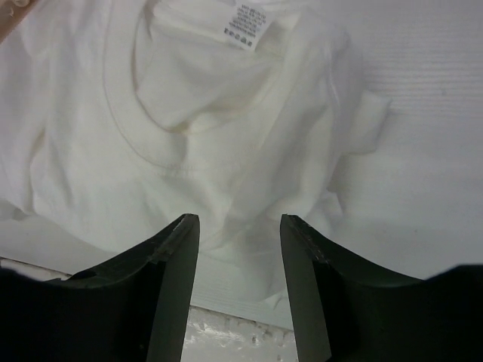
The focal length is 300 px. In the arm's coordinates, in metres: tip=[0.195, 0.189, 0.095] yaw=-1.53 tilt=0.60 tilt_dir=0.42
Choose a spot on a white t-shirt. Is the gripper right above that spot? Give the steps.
White t-shirt: pixel (139, 121)
Going straight down, the gripper lands at: (250, 203)
Offset right in the picture: about -0.071 m
Offset up in the picture: about 0.045 m
Picture right, in the arm's axes = (cos(yaw), sin(yaw)) = (cos(-1.53), sin(-1.53)) = (0.041, -0.999)
Picture up, in the arm's axes = (-sin(yaw), cos(yaw)) = (0.999, 0.041)
Move = offset right * picture right + offset up * picture up = -0.071 * (0.041, -0.999) + 0.045 * (0.999, 0.041) = (0.042, 0.073) m
Target = tip + move = (0.195, 0.189) + (0.042, 0.073) = (0.237, 0.262) m
Length of the move = sqrt(0.042^2 + 0.073^2) = 0.084 m
Lined up (within 0.02 m)? 0.084 >= 0.02, so no
